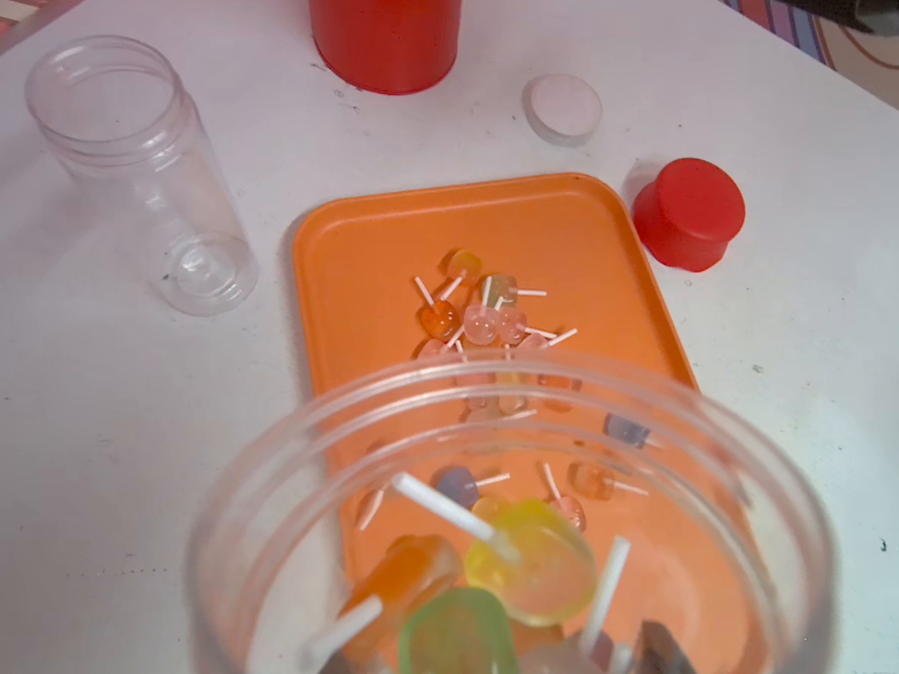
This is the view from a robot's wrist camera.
Is the width of the white lid at 562,109 shorter than 2.6 centimetres? Answer yes or no.
Answer:
no
What horizontal direction, left or right, takes the white lid at 562,109 to the red cup at 384,12 in this picture?
Answer:
left
Which way along the image's horizontal axis does the red cup at 384,12 need to go to meet the red lid at 686,215? Reply with left or right.
Answer:
right
On screen, must the red lid at 686,215 move down or up to reach the red cup at 384,12?
Answer:
up
